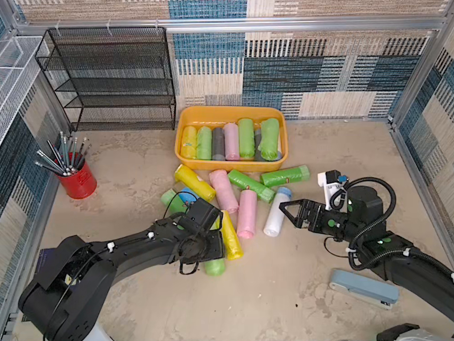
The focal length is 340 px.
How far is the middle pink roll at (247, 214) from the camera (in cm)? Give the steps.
Physical span: about 13.8 cm
Edges: (247, 190), (247, 238)
Span in the image = 238 - 190 = 48 px
Distance = focal length * physical span / span in the image = 340 * 13.8 / 48 = 97.8 cm
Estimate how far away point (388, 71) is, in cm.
111.7
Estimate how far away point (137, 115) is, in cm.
123.2
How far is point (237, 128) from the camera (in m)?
1.162
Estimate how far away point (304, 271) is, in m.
0.896
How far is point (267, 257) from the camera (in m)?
0.915
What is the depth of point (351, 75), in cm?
112.6
